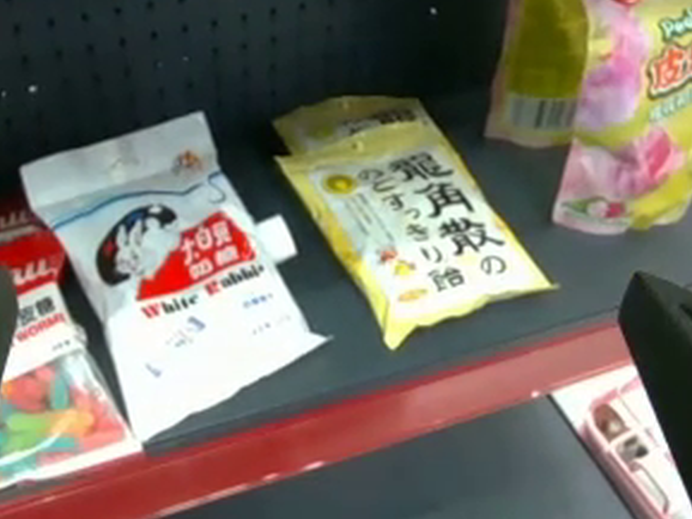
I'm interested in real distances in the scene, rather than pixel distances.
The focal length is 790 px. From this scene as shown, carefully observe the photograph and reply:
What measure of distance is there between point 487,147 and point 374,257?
0.628ft

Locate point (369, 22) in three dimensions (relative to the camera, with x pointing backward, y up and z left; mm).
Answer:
(-673, 193, -16)

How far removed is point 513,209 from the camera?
63.6 cm

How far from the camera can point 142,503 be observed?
0.453m

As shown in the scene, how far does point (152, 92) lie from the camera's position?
623 mm

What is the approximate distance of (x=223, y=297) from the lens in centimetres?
50.2

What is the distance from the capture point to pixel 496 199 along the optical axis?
642 mm

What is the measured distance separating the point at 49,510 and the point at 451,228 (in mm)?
332

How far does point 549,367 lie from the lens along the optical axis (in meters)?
0.551

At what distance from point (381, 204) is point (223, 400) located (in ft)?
0.632

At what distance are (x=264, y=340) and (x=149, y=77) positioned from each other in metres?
0.248

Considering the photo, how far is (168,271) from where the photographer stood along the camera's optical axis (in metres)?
0.507

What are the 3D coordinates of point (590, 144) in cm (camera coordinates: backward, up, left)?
(-58.4, 7.9, -16.9)

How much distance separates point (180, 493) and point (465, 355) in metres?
0.205

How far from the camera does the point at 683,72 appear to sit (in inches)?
22.28

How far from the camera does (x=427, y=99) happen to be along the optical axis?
2.412 ft

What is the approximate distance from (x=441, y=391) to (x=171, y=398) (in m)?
0.177

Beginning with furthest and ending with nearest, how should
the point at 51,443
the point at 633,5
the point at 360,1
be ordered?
the point at 360,1, the point at 633,5, the point at 51,443

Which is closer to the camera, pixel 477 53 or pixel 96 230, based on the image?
pixel 96 230

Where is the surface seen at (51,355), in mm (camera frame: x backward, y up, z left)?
(-457, -58, 179)

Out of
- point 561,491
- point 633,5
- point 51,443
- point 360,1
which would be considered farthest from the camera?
point 561,491

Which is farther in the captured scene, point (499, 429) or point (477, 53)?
point (499, 429)
